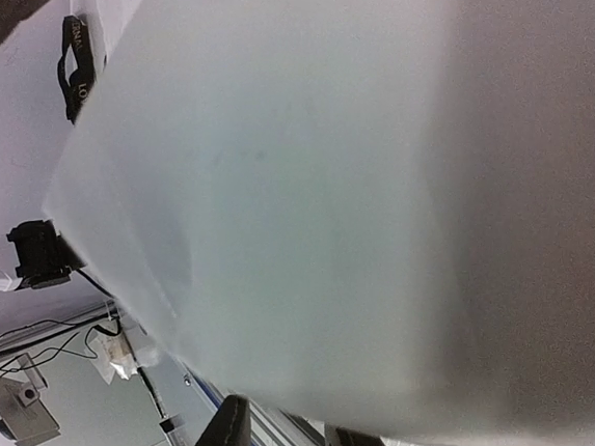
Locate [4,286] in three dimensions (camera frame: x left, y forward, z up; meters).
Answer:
(0.366, 0.339, -0.079)

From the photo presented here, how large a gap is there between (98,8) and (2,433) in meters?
0.734

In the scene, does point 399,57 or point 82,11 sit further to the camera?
point 82,11

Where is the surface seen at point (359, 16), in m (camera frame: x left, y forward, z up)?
(-0.018, 0.089, 0.059)

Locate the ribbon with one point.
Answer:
(74, 68)

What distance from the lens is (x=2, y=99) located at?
1.420ft

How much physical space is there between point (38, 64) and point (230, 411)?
64.6 centimetres

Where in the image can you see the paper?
(356,188)

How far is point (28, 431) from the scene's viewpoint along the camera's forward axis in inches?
20.39

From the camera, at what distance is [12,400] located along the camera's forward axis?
1.881 feet

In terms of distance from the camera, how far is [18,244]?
362mm

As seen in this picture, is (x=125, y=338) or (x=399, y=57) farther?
(x=125, y=338)

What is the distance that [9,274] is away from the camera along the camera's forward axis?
34.1cm

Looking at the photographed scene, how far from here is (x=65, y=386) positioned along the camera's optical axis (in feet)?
2.460

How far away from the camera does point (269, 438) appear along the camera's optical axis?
0.656ft

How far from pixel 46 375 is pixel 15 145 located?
577 mm

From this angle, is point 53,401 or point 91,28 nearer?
point 91,28

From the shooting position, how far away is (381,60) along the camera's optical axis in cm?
8.9

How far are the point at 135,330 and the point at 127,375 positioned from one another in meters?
0.256
